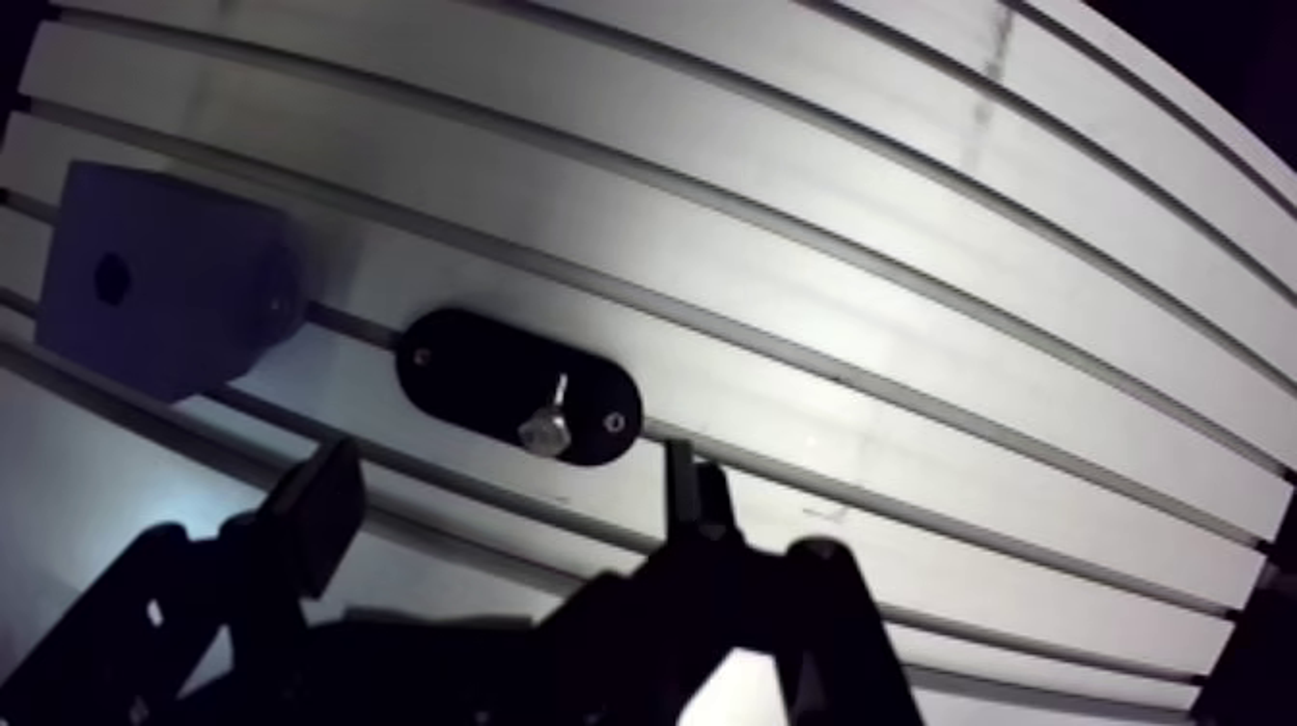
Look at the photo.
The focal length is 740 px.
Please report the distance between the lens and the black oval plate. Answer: Its depth is about 11.5 inches.
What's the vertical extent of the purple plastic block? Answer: It's 2.8 inches tall.
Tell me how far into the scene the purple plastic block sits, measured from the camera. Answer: Somewhere near 8.7 inches.
